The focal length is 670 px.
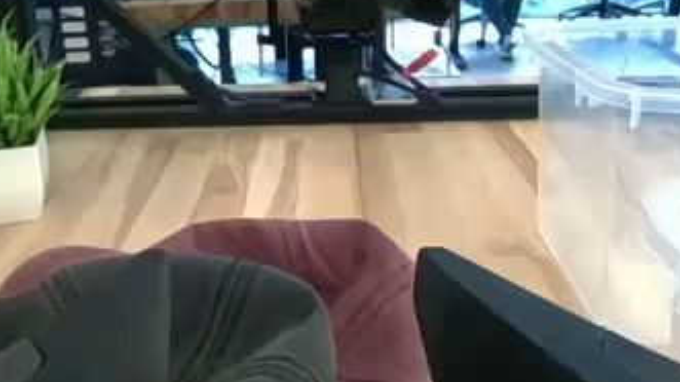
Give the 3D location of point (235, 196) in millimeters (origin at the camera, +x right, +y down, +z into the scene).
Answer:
(-94, 5, 588)

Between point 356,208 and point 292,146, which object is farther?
point 292,146

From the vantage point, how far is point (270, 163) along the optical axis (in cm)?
65.6

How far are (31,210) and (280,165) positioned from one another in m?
0.236

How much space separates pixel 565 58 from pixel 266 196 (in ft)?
0.928

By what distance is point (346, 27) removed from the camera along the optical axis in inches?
27.73

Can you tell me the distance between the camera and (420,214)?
554mm

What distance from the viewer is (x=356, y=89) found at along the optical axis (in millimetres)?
755

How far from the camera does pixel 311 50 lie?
749mm

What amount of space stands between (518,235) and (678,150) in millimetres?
191

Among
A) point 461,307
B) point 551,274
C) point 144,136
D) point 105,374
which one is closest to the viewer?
point 105,374

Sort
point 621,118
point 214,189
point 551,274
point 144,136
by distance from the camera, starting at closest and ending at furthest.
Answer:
point 621,118 < point 551,274 < point 214,189 < point 144,136

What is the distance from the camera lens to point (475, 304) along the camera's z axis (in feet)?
0.290

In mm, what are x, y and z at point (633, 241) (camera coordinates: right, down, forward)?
(151, 26, 372)

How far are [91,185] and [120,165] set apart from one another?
0.167 feet

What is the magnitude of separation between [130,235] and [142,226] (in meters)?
0.018

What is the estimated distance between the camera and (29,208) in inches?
20.94

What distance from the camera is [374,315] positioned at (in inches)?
13.97

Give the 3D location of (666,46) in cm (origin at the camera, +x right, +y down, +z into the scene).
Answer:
(22.0, -9.9, 48.6)

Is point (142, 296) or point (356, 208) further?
point (356, 208)

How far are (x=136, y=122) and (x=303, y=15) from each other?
0.236m

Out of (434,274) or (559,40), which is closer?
(434,274)

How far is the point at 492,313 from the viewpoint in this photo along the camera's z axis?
0.084 metres
